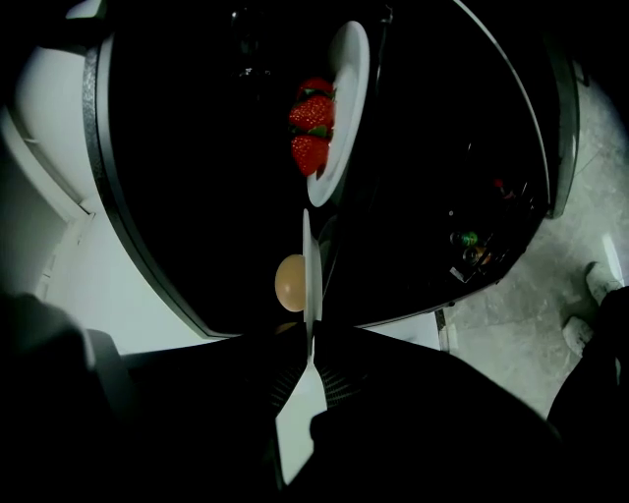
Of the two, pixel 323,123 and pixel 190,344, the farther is pixel 190,344.
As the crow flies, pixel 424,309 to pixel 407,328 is 21.2 in.
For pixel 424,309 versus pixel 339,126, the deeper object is pixel 424,309.
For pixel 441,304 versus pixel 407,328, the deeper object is pixel 407,328.
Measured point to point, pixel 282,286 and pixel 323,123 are 5.5 in apart.
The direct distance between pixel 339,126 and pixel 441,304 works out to 15.1 in.
